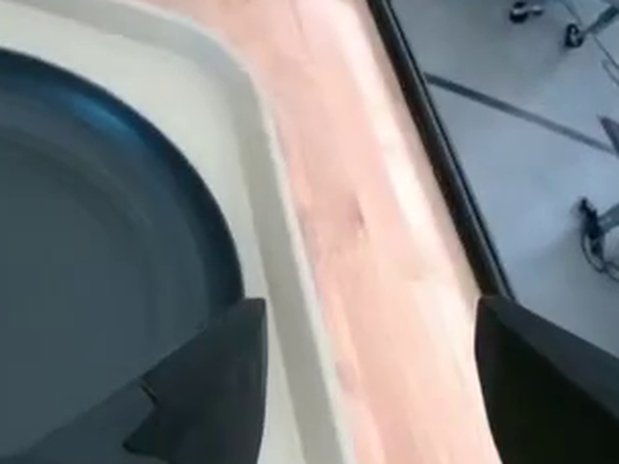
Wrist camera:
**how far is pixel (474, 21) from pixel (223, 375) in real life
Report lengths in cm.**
326.9

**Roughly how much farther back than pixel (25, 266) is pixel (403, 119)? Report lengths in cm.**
30.9

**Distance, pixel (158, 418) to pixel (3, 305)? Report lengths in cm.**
27.8

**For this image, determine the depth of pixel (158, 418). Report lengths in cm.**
6.6

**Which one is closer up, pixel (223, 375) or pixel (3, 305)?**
pixel (223, 375)

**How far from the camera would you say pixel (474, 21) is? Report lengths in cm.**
308.3

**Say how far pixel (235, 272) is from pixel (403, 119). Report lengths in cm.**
32.2

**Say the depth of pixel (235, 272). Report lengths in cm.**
37.2

